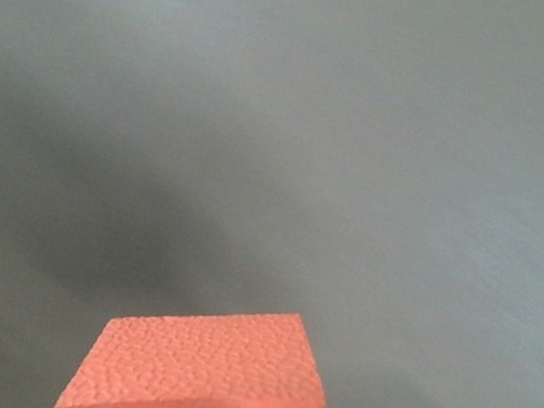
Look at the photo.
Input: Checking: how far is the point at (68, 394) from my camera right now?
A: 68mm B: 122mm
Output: B: 122mm
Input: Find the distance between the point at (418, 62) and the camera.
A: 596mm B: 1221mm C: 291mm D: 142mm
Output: C: 291mm
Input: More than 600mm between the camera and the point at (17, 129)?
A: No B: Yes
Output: A: No
